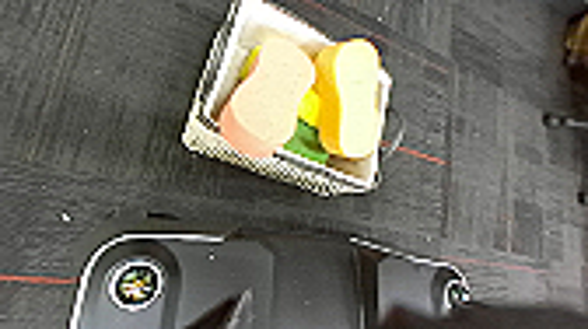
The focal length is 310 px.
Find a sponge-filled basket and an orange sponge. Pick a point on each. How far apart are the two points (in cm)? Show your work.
Sponge-filled basket: at (260, 22), depth ≈ 63.1 cm
Orange sponge: at (257, 120), depth ≈ 49.0 cm
Gap across the image ≈ 22.2 cm
Depth gap = 63.1 - 49.0 = 14.1 cm
Distance = sqrt(gap across the image^2 + depth gap^2) = sqrt(22.2^2 + 14.1^2) = 26.3 cm
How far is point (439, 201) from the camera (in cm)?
100.5
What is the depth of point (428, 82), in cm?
104.3
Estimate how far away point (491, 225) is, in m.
1.11
